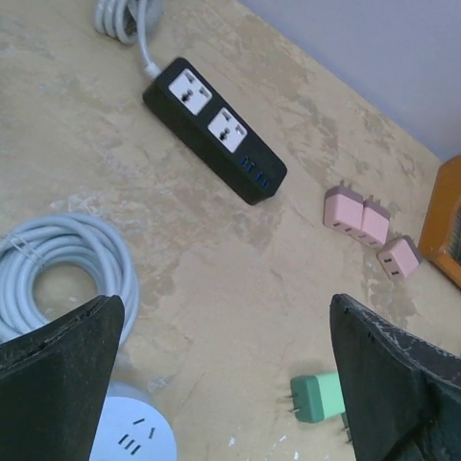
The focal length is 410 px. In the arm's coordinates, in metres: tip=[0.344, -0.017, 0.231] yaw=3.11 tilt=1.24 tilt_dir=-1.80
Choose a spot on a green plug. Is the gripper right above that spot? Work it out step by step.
Green plug: at (315, 388)
Spot straight below the gripper: (95, 350)
Gap right in the image ≈ 0.198 m
Gap up in the image ≈ -0.029 m
Image right, in the arm's axes = (cos(yaw), sin(yaw)) = (cos(3.11), sin(3.11)) = (-1.000, 0.032)
Image up, in the arm's axes = (-sin(yaw), cos(yaw)) = (-0.032, -1.000)
Move = gap right * image right + gap up * image up = 0.198 * (-1.000, 0.032) + (-0.029) * (-0.032, -1.000) = (-0.197, 0.035) m
Target = tip + move = (0.344, -0.017) + (-0.197, 0.035) = (0.147, 0.018) m
Distance to move = sqrt((-0.197)^2 + 0.035^2) = 0.200 m
Lined up (within 0.02 m)? 0.200 >= 0.02, so no
